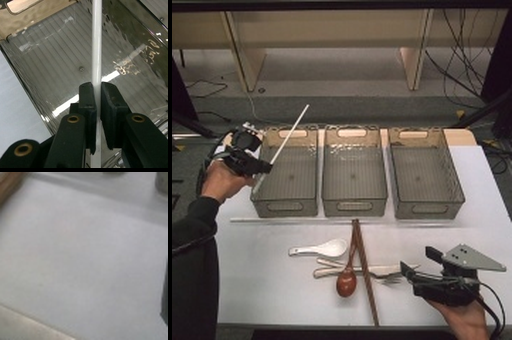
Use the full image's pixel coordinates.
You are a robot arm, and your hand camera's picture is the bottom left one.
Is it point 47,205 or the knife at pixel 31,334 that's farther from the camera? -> I think point 47,205.
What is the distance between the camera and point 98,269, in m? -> I'd estimate 0.21 m.
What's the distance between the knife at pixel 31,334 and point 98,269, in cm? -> Best guess: 6 cm.
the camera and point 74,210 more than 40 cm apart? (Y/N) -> N
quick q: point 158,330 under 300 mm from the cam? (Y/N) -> Y
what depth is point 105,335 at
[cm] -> Roughly 19 cm.
